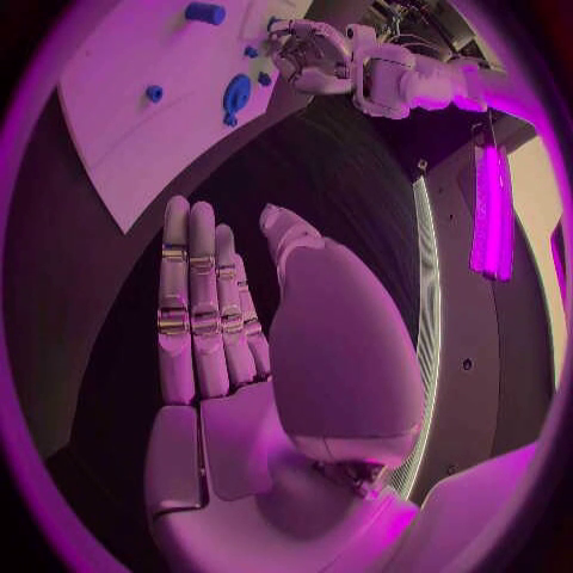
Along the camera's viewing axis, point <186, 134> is 172 millimeters out.
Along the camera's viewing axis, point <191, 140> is 191 millimeters out.
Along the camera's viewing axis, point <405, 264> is 1172 millimeters out.
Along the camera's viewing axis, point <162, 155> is 158 millimeters out.
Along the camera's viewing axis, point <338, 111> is 1337 millimeters out.
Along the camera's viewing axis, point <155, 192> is 188 millimeters out.
